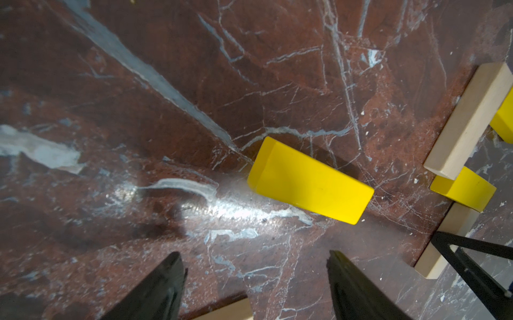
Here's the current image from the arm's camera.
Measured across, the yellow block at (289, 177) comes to 3 centimetres.
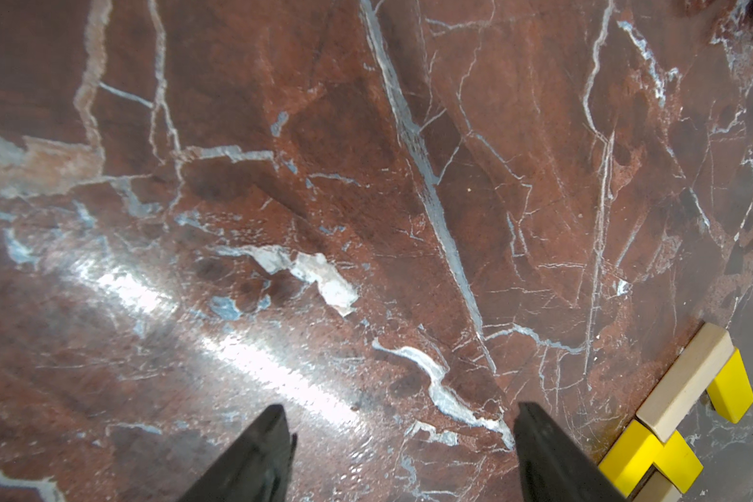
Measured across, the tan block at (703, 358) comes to 3 centimetres.
